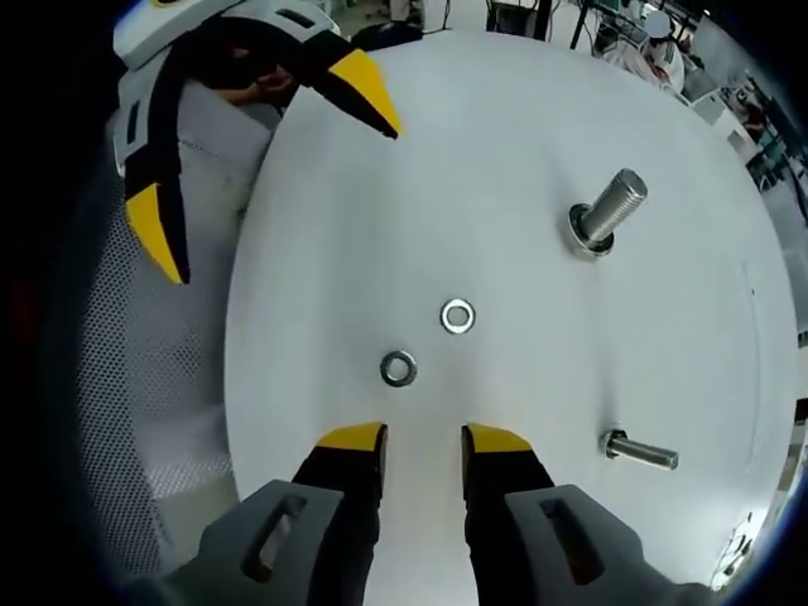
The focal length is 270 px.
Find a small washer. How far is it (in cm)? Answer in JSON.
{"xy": [456, 303], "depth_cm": 14.3}
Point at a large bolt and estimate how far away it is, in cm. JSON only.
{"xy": [594, 224], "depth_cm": 11.9}
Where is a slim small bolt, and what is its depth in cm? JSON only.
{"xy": [615, 442], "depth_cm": 10.7}
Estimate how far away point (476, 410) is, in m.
0.13
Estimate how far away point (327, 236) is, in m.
0.16
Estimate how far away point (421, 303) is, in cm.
14.4
